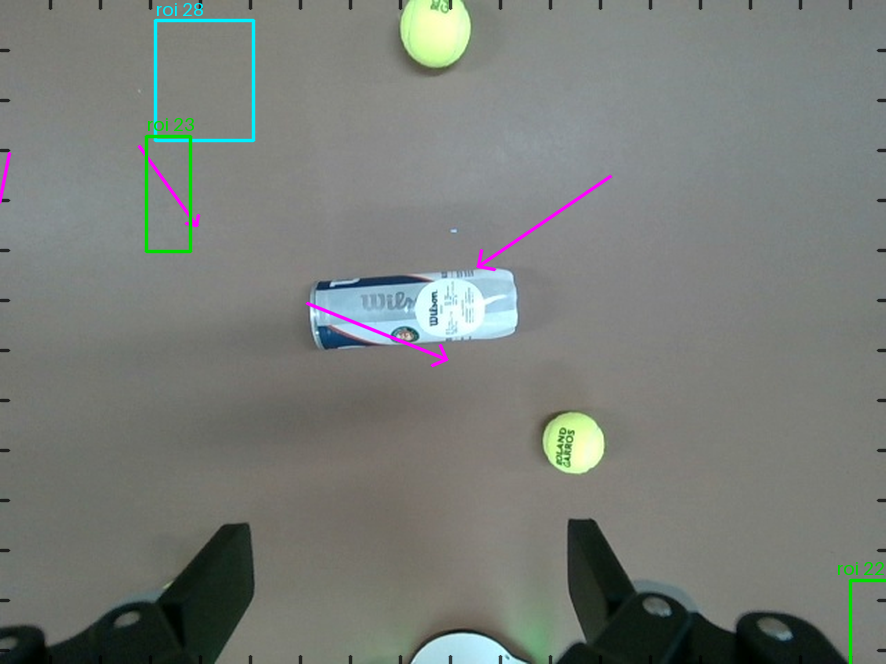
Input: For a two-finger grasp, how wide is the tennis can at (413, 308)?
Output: 0.072 meters.
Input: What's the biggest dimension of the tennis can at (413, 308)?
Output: 0.212 meters.
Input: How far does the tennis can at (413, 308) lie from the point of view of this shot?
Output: 0.546 meters.
